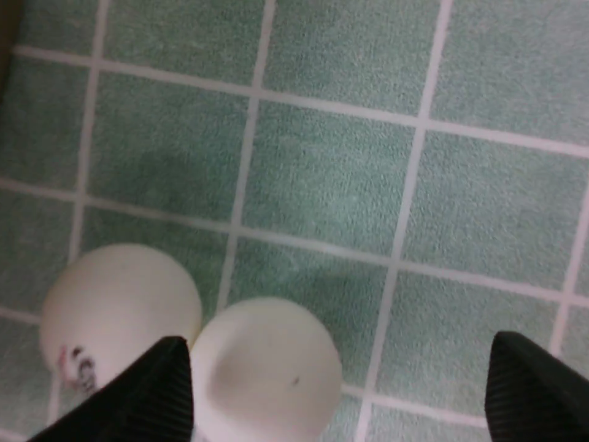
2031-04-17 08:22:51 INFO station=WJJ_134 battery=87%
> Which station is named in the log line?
WJJ_134
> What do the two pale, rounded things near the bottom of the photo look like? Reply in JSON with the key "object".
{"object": "white balls"}
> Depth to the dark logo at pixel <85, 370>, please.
About 13.4 centimetres from the camera.
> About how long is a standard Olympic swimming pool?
A standard Olympic swimming pool is 50 metres long.
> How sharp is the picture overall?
Soft and slightly blurry
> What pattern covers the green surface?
It has a grid of pale lines that divides it into squares, like tiles.
